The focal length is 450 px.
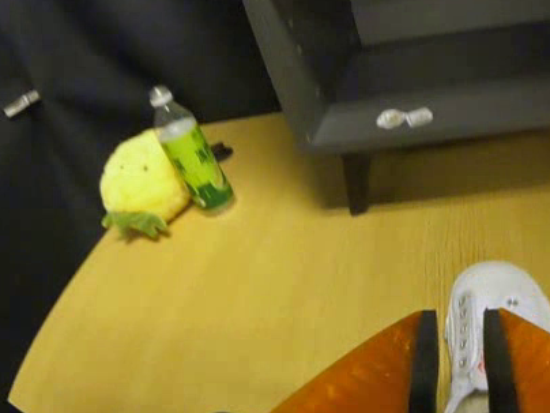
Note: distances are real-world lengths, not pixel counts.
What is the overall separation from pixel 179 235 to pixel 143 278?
9.1 centimetres

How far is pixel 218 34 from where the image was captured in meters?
0.766

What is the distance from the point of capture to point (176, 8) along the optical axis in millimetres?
746

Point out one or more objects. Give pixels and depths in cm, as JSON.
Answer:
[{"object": "yellow plush toy", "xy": [140, 186], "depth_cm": 60.9}, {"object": "small pale fitting", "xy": [405, 117], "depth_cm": 43.3}, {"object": "green bottle", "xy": [193, 158], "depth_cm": 56.8}, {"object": "white shoe", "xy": [503, 289], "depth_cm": 30.4}, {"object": "wooden floor", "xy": [282, 301], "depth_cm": 46.3}]

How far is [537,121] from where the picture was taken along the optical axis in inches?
14.02

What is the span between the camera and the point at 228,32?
758 millimetres

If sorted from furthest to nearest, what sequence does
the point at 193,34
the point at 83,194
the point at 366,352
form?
the point at 83,194
the point at 193,34
the point at 366,352

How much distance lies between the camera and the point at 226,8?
0.730 m

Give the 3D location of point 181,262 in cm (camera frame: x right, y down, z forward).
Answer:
(-12.6, 8.4, 57.6)

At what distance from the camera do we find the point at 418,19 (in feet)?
1.940

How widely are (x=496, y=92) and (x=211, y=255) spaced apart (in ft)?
1.331

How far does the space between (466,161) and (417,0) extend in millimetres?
293

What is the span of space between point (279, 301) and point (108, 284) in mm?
274

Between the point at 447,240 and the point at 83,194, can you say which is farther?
the point at 83,194

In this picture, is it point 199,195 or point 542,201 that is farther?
point 199,195

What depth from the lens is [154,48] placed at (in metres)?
0.804

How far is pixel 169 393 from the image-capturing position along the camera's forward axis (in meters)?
0.419

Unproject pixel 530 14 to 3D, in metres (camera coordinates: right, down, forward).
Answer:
(0.359, -0.324, 0.515)
